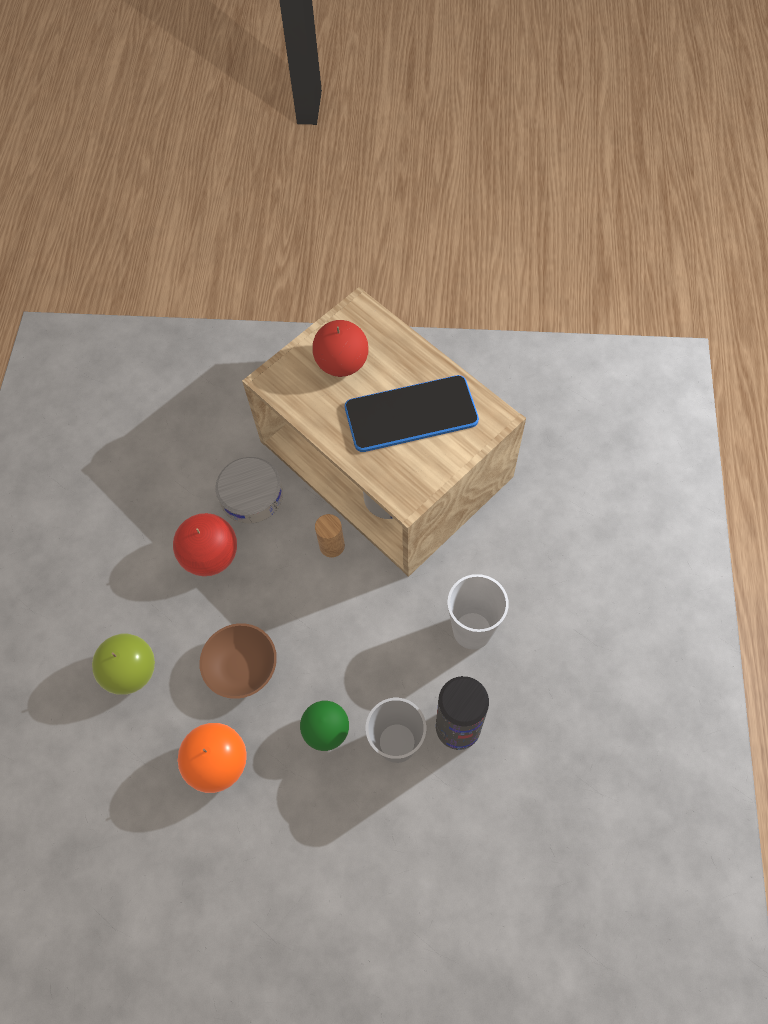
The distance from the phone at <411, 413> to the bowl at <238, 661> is 36.7 centimeters.
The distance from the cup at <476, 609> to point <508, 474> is 18.8 centimeters.
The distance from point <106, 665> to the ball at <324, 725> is 26.3 centimeters.
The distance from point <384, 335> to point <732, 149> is 185.8 centimeters.
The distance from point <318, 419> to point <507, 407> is 22.6 centimeters.
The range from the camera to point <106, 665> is 103.6 centimeters.
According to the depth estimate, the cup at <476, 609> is 110.4 centimeters from the camera.
